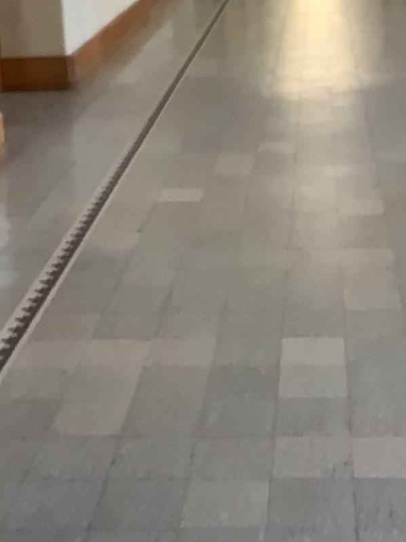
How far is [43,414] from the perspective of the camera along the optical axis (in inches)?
121

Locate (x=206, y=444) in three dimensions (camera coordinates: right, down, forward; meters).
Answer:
(0.01, 0.44, 2.88)

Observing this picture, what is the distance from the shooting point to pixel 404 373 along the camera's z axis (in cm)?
319

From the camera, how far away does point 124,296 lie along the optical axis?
382cm

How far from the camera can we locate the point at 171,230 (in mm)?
4399

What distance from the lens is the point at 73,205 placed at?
15.6 ft

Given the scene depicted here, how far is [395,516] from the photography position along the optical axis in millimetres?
2540

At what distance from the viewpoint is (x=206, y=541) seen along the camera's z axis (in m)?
2.49

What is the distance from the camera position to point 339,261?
159 inches

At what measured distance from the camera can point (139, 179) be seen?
501 centimetres
